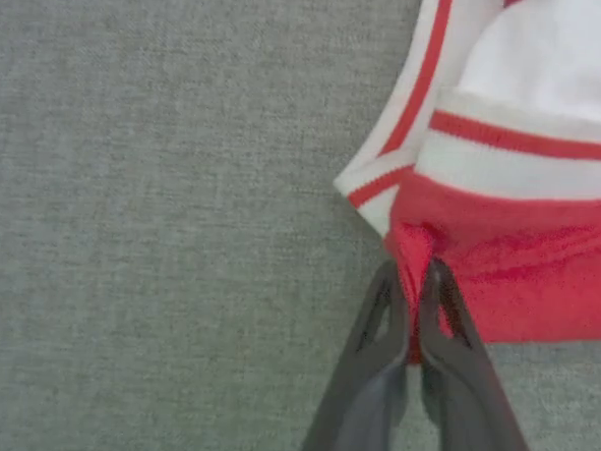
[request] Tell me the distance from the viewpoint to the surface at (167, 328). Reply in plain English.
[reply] 4.8 inches from the camera.
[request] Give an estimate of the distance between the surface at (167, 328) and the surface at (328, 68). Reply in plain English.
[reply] Around 3.0 inches.
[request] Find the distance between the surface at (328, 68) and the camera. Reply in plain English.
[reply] 5.2 inches or so.
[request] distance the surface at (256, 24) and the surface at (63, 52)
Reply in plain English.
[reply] Close to 2.0 inches.
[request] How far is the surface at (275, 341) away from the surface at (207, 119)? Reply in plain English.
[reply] Somewhere around 2.3 inches.
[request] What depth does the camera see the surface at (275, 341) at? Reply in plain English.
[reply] Its depth is about 4.7 inches.
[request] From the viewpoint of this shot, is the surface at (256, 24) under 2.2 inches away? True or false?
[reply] false
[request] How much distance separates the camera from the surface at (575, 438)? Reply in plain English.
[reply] I'd say 4.2 inches.
